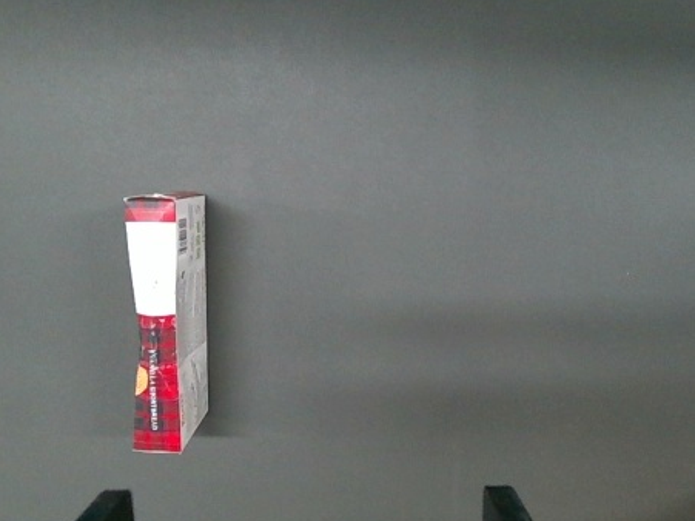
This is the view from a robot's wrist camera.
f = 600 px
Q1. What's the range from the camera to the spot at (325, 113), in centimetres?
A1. around 52.7 cm

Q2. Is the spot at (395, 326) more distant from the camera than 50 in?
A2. no

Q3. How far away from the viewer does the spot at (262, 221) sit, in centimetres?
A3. around 53.8 cm

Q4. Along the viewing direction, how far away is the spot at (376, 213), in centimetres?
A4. around 53.9 cm

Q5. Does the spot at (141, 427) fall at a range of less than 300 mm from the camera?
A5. no

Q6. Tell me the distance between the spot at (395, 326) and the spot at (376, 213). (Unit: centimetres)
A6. around 10.5 cm

